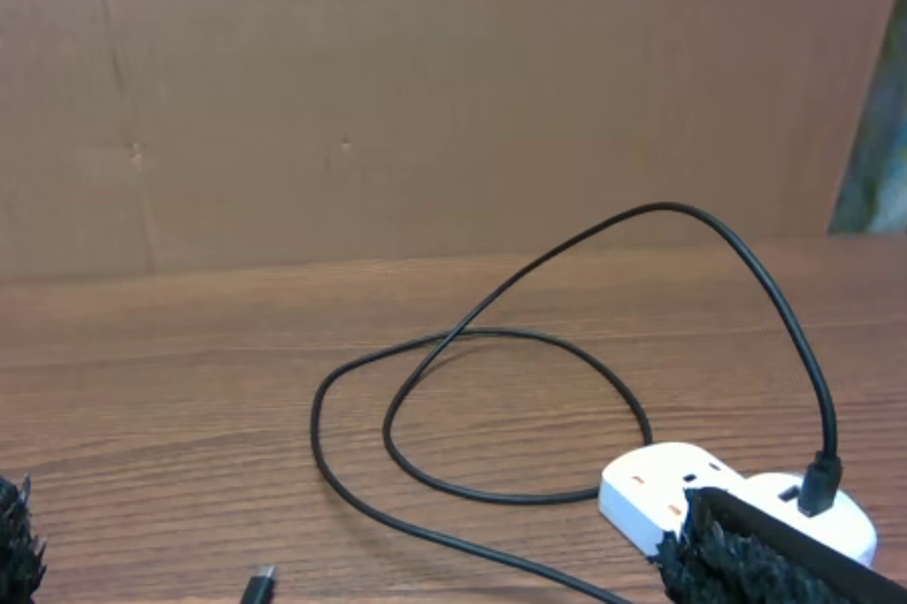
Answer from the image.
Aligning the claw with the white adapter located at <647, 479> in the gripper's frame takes 14 centimeters right and 16 centimeters down.
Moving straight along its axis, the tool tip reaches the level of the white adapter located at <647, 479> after 18 centimeters.
